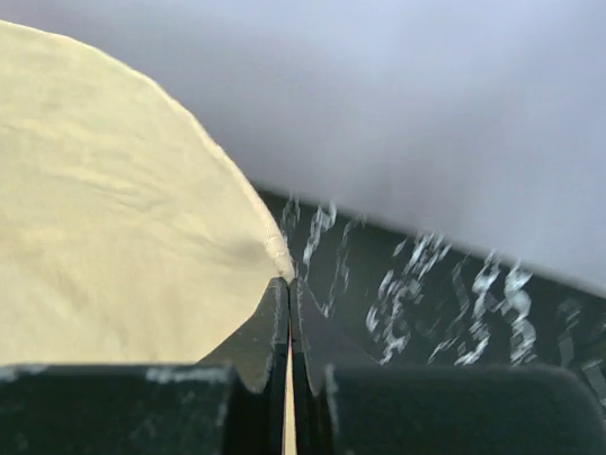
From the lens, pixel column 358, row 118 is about 46.1 centimetres away.
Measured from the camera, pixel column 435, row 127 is 43.8 centimetres away.
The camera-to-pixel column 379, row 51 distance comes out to 38.6 centimetres.
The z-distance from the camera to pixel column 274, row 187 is 61.7 centimetres.
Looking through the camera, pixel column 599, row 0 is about 29.8 centimetres away.
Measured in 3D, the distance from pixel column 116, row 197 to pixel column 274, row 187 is 42.4 centimetres.
